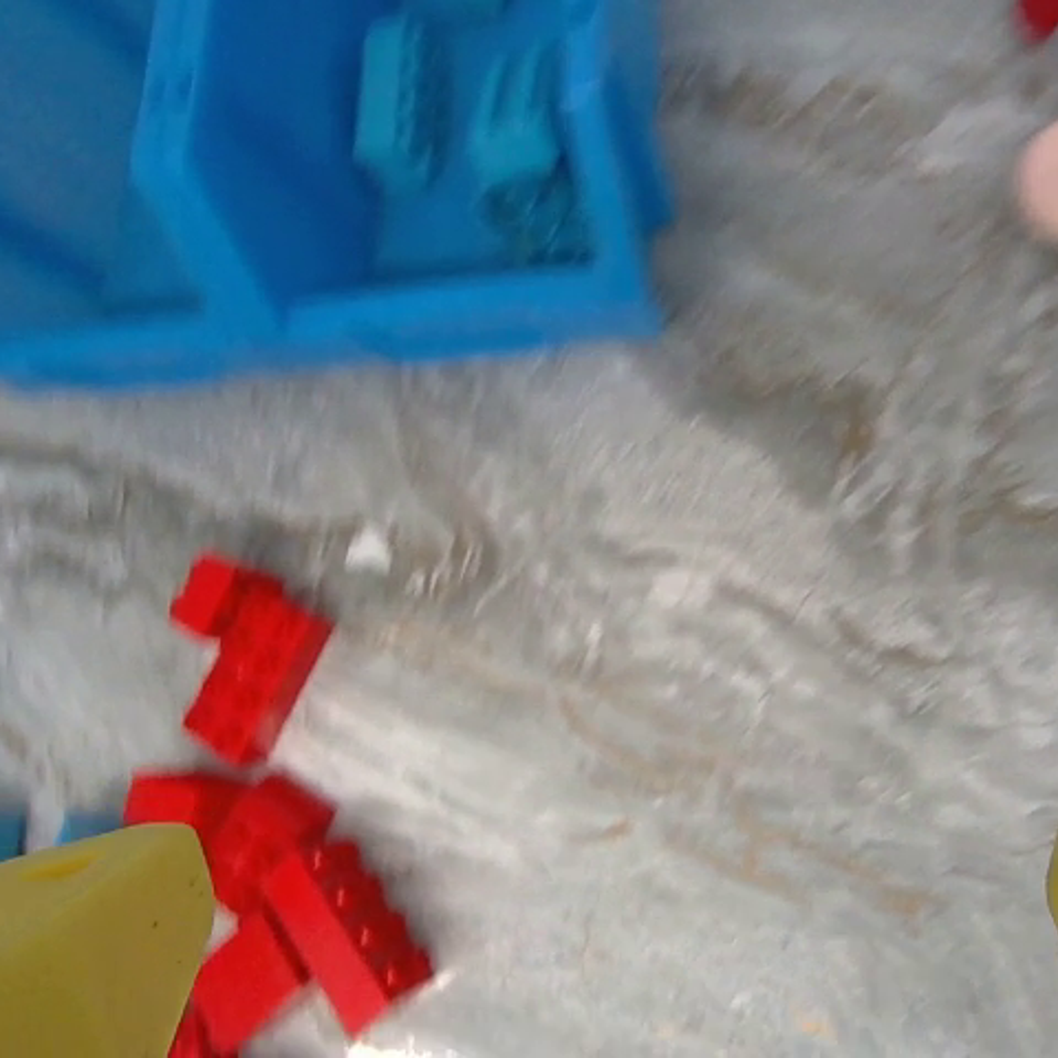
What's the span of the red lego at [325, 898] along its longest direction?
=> The maximum extent of the red lego at [325, 898] is roughly 62 millimetres.
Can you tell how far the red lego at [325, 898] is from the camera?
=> The red lego at [325, 898] has a depth from the camera of 295 millimetres.
